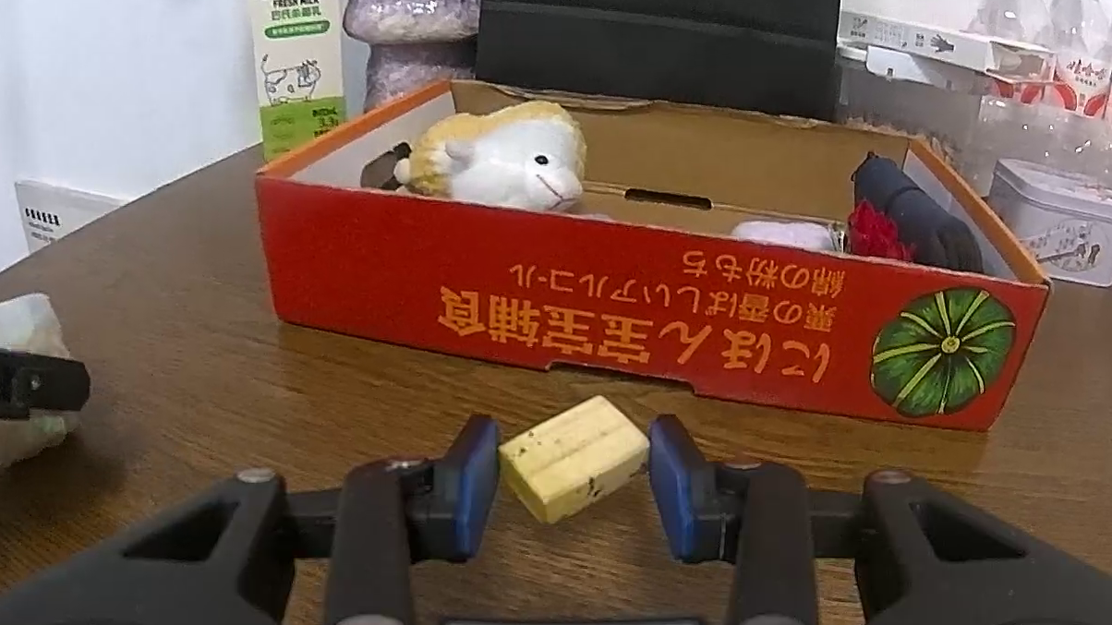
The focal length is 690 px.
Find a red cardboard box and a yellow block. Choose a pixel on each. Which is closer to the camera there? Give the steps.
Red cardboard box: at (646, 289), depth ≈ 25.0 cm
Yellow block: at (580, 456), depth ≈ 14.4 cm
Compare the depths: 14.4 < 25.0
Answer: yellow block
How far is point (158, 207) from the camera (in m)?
0.423
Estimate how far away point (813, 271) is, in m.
0.233
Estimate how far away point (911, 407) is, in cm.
24.9
